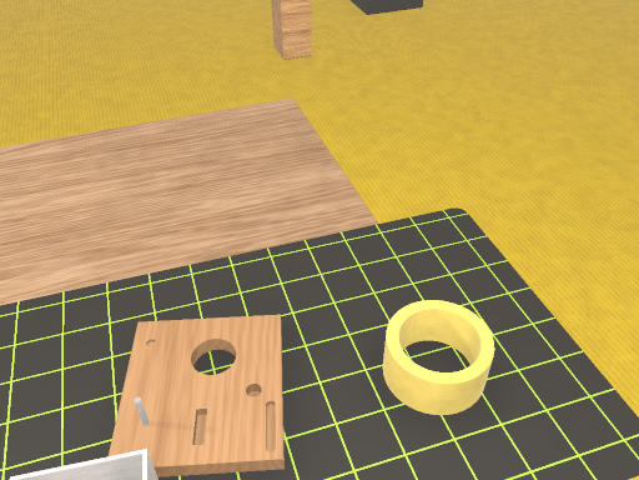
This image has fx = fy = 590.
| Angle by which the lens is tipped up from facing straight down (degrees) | 49 |
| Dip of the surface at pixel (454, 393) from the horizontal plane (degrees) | 90 |
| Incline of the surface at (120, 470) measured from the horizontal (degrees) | 90 |
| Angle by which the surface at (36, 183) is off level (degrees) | 0 |
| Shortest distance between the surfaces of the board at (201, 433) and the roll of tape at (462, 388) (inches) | 4 |
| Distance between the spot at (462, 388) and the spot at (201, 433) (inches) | 9 |
